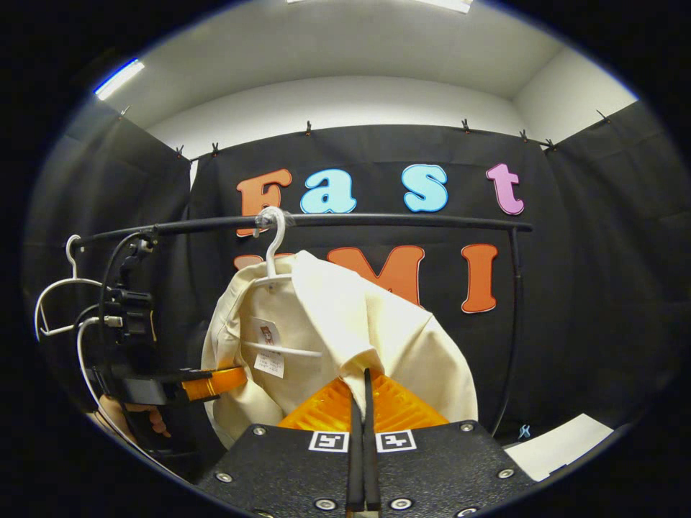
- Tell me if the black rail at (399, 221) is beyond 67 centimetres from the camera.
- no
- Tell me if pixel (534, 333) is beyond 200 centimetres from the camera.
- no
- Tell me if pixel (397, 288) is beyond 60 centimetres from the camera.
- yes
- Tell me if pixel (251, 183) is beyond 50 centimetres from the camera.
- yes
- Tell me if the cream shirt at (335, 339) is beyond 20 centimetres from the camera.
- no
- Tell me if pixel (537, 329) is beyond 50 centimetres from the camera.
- yes
